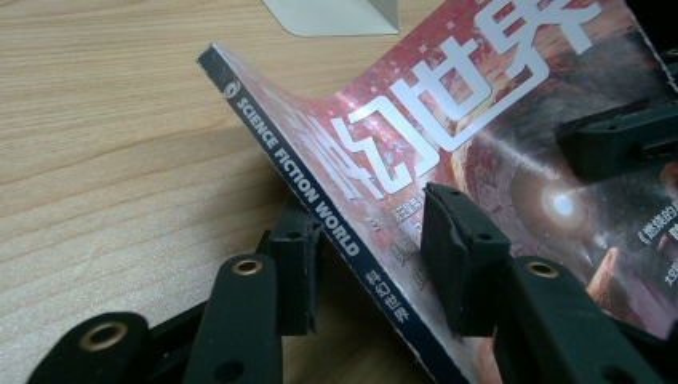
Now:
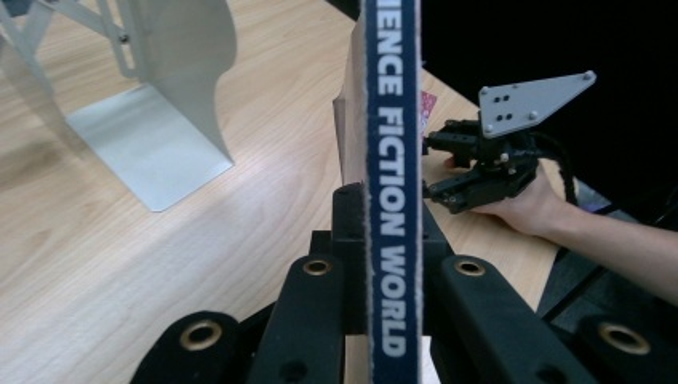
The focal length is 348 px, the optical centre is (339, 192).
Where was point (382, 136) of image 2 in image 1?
moved
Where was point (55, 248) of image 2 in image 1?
[148, 14]
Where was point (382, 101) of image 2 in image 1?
moved
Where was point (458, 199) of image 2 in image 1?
moved
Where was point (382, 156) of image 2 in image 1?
moved
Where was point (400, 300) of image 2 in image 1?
moved
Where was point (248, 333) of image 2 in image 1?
on the gripper
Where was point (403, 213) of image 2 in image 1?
moved
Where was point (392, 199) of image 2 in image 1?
moved
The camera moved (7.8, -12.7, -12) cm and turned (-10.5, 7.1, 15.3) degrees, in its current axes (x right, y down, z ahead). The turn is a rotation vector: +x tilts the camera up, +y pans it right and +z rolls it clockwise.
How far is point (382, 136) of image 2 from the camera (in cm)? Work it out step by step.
Same point in image 1: it moved, so can't triangulate
Depth by eye ~ 5.0 cm
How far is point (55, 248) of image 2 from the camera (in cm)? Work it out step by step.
Same point in image 1: (148, 14)
Lens distortion: small
With the camera's turn undone = (148, 14) rotated by (10.5, -7.1, -15.3) degrees = (1, -19)
Parallax in y = -19 - 248 = -267 px
Pixels from centre = -19 - 192 = -211 px
Depth = (focal length * move down - pixels from centre * move ahead) / parallax = (348 * (-12.7) - (-211) * (-12)) / (-267) = (-4419.6 - 2532) / (-267) = -6951.6 / (-267) = 26.0 cm
